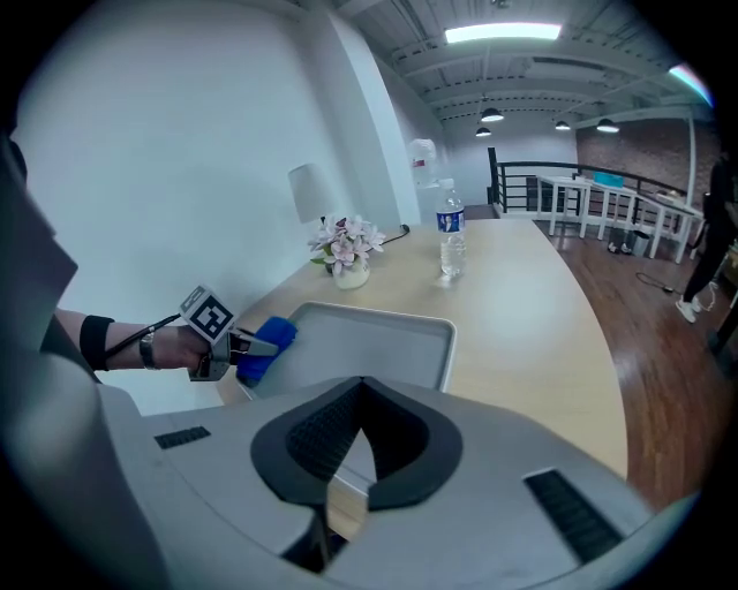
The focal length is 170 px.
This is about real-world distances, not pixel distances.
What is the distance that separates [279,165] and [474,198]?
17.735ft

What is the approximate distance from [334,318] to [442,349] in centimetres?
24.4

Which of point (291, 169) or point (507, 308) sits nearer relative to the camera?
point (507, 308)

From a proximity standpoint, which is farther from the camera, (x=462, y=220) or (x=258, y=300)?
(x=258, y=300)

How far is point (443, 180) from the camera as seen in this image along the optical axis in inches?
12.50

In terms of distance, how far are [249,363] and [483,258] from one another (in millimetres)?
635

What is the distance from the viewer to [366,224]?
1.511 feet

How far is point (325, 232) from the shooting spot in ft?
1.45

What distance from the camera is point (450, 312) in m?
0.33

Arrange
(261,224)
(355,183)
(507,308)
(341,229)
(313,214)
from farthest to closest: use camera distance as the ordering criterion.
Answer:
(355,183) > (261,224) > (313,214) > (341,229) > (507,308)

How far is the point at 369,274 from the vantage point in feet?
1.84

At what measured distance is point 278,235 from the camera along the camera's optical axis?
2.431 feet

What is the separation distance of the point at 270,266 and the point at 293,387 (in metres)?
0.61

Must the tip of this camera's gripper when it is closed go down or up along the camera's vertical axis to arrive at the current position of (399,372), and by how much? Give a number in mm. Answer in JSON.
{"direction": "down", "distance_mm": 68}

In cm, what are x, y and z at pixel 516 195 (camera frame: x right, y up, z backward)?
(317.0, 203.6, -269.2)

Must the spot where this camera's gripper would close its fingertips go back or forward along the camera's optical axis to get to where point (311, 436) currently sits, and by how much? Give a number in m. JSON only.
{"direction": "back", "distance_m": 0.045}

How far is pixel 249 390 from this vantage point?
292mm

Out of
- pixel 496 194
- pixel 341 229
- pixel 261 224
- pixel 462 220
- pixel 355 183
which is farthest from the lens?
pixel 496 194

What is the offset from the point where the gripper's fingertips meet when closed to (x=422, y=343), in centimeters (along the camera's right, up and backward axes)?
(10.2, -3.3, -16.7)

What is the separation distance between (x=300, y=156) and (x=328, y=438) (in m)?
1.11

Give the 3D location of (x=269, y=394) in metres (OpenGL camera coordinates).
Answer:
(-0.179, -0.192, -0.275)

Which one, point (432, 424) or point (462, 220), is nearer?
point (432, 424)

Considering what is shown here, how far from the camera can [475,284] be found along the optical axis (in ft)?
1.21

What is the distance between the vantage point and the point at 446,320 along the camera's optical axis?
275 millimetres

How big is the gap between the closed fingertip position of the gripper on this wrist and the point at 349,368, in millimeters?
190

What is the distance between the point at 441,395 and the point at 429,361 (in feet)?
0.60

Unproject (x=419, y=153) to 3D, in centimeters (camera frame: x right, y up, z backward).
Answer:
(53.6, 137.2, -141.8)
